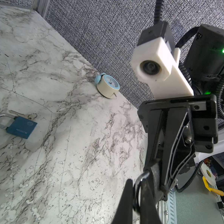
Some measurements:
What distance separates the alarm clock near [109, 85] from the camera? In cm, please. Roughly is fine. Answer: 50 centimetres
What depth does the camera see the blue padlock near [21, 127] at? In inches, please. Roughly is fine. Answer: 11 inches
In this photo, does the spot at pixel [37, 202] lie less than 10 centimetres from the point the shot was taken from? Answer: no
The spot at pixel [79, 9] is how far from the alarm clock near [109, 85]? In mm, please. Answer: 361 millimetres
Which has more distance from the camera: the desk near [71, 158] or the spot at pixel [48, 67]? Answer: the spot at pixel [48, 67]
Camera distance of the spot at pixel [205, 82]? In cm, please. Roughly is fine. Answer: 17 centimetres
